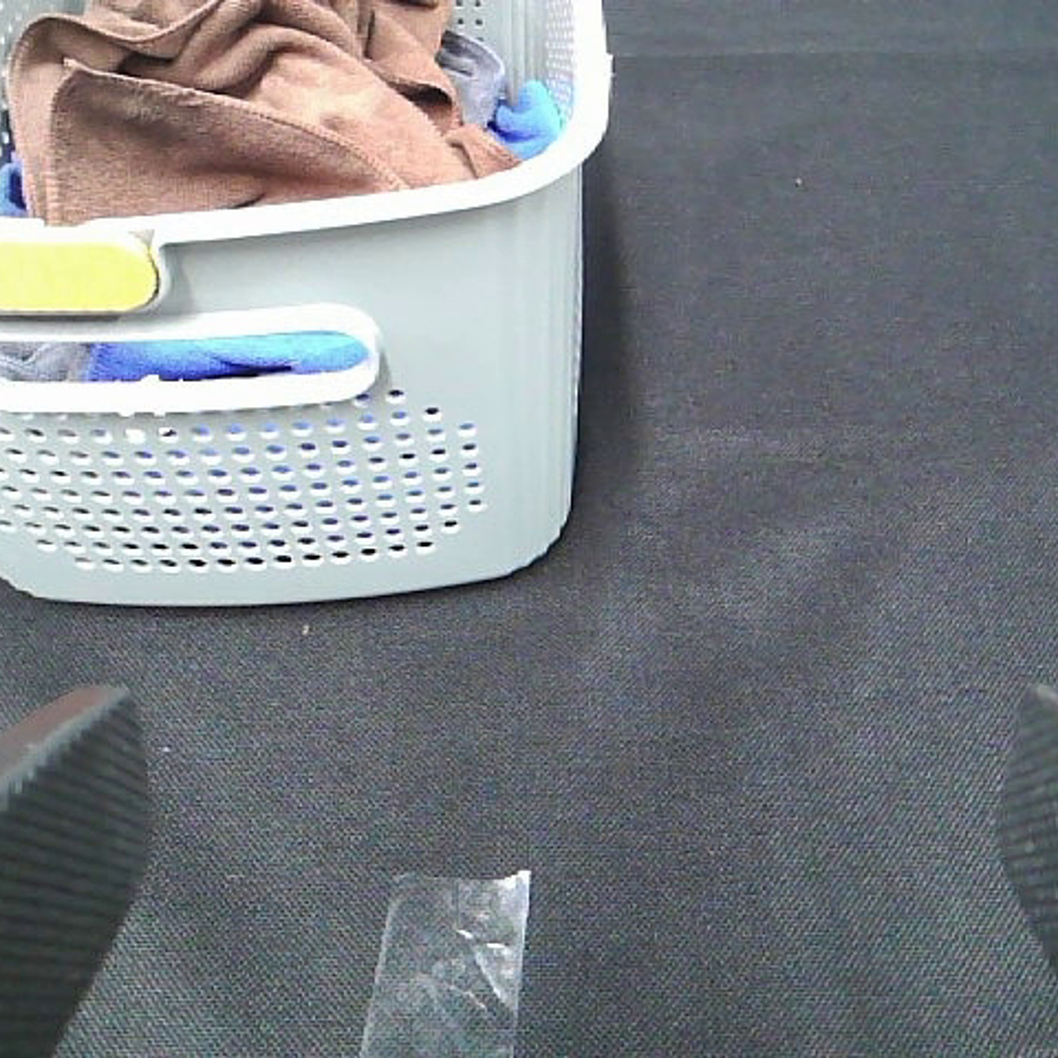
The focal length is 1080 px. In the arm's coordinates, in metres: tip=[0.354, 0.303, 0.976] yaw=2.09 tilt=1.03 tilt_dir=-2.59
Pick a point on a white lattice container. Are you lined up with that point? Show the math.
White lattice container: at (404, 472)
Spot straight below the gripper: below the image
Gap right in the image ≈ -0.063 m
Gap up in the image ≈ 0.179 m
Image right, in the arm's axes = (cos(yaw), sin(yaw)) = (cos(2.09), sin(2.09)) = (-0.496, 0.868)
Image up, in the arm's axes = (-sin(yaw), cos(yaw)) = (-0.868, -0.496)
Move = gap right × image right + gap up × image up = -0.063 × (-0.496, 0.868) + 0.179 × (-0.868, -0.496) = (-0.124, -0.143) m
Target = tip + move = (0.354, 0.303) + (-0.124, -0.143) = (0.230, 0.160) m
Length of the move = √((-0.124)² + (-0.143)²) = 0.189 m
Lined up (within 0.02 m)? 0.189 ≥ 0.02, so no
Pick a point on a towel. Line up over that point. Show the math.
Towel: at (150, 104)
Spot straight below the gripper: below the image
Gap right in the image ≈ -0.167 m
Gap up in the image ≈ 0.326 m
Image right, in the arm's axes = (cos(yaw), sin(yaw)) = (cos(2.09), sin(2.09)) = (-0.496, 0.868)
Image up, in the arm's axes = (-sin(yaw), cos(yaw)) = (-0.868, -0.496)
Move = gap right × image right + gap up × image up = -0.167 × (-0.496, 0.868) + 0.326 × (-0.868, -0.496) = (-0.200, -0.307) m
Target = tip + move = (0.354, 0.303) + (-0.200, -0.307) = (0.154, -0.004) m
Length of the move = √((-0.200)² + (-0.307)²) = 0.366 m
Already lined up (within 0.02 m)? 0.366 ≥ 0.02, so no
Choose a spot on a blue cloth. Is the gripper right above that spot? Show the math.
Blue cloth: at (311, 351)
Spot straight below the gripper: below the image
Gap right in the image ≈ -0.085 m
Gap up in the image ≈ 0.192 m
Image right, in the arm's axes = (cos(yaw), sin(yaw)) = (cos(2.09), sin(2.09)) = (-0.496, 0.868)
Image up, in the arm's axes = (-sin(yaw), cos(yaw)) = (-0.868, -0.496)
Move = gap right × image right + gap up × image up = -0.085 × (-0.496, 0.868) + 0.192 × (-0.868, -0.496) = (-0.124, -0.169) m
Target = tip + move = (0.354, 0.303) + (-0.124, -0.169) = (0.230, 0.134) m
Length of the move = √((-0.124)² + (-0.169)²) = 0.210 m
Lined up (within 0.02 m)? 0.210 ≥ 0.02, so no
